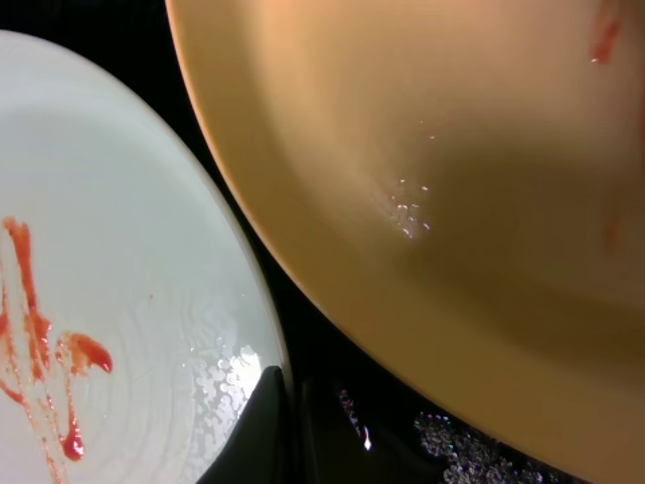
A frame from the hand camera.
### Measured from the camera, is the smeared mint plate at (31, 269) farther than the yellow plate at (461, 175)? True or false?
True.

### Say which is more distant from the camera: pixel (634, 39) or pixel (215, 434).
Pixel (215, 434).

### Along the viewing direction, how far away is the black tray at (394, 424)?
9.9 cm.

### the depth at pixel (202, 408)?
10.8 cm.

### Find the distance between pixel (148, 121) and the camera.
10.3 cm.

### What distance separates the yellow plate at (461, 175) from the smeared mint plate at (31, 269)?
11.8 cm.

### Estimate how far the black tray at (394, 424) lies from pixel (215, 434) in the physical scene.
4.5 cm.

